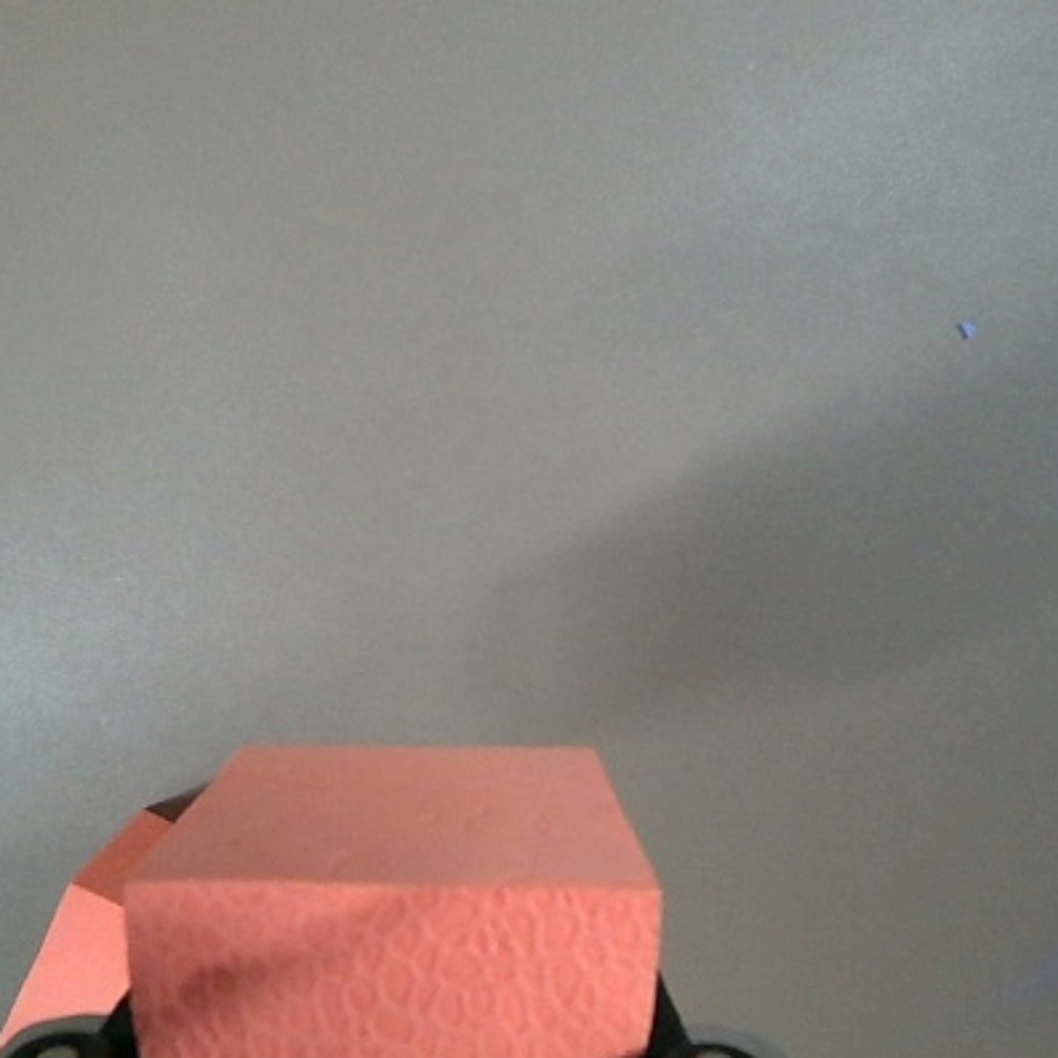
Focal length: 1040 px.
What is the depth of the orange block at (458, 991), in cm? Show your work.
Actual span: about 5.8 cm
Endpoints: (134, 991), (654, 991)
Span in the image = 654 - 134 = 520 px
Depth = focal length * actual span / span in the image = 1040 * 5.8 / 520 = 11.6 cm
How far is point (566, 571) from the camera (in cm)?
31.3
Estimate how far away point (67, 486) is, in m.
0.311
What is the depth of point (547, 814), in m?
0.140
